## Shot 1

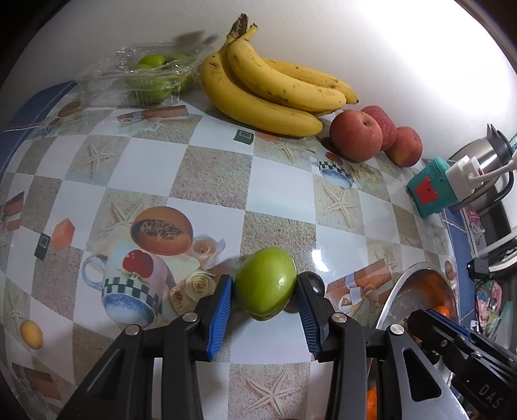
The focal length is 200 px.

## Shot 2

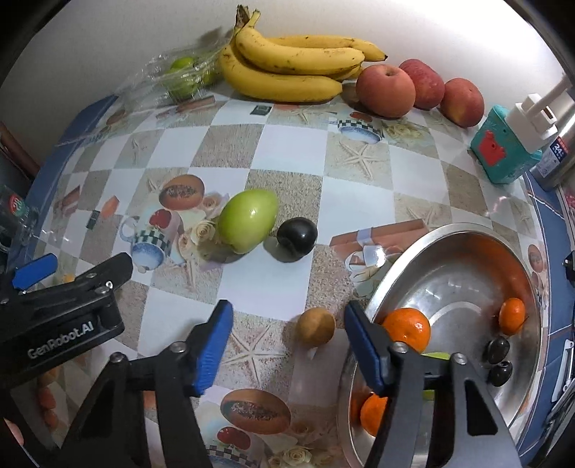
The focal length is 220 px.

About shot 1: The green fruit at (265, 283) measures 4 centimetres across.
